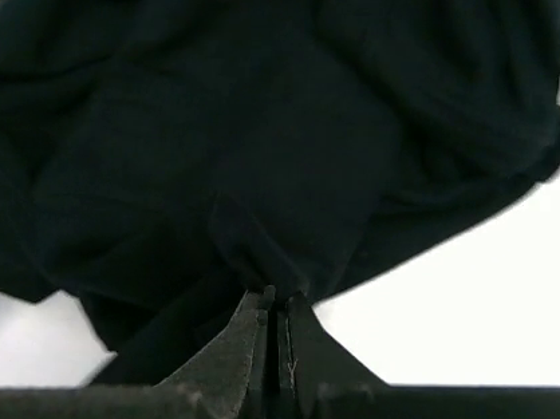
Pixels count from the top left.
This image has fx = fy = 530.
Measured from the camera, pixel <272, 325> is 111 millimeters away.
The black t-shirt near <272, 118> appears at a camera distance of 246 millimeters.
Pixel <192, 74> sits 246 millimeters from the camera.
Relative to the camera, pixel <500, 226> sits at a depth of 261 millimeters.
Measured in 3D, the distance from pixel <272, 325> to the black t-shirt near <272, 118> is 150 millimeters.
